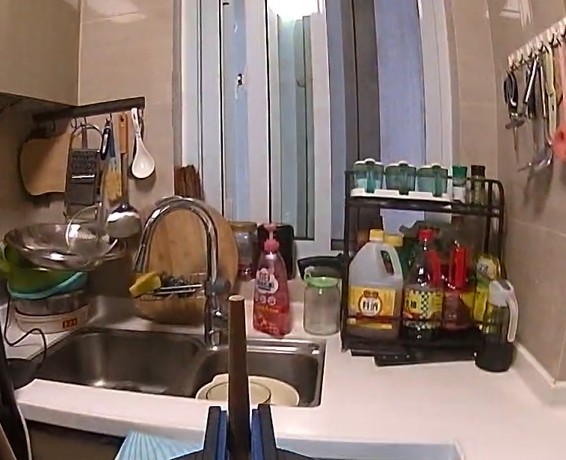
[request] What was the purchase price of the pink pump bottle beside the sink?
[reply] The price of the pink pump bottle cannot be determined from the photo.
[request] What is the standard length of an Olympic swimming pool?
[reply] 50 metres
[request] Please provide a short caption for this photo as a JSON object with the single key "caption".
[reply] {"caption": "A kitchen counter with a sink, hanging utensils and a black rack of bottles beneath a window"}
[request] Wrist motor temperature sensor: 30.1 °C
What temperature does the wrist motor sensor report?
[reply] The wrist motor sensor reports a temperature of 30.1 °C.
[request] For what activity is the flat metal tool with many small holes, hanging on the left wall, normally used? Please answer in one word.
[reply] Grating
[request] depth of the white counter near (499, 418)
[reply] From where the picture was taken, the white counter near (499, 418) is about 28.5 inches away.
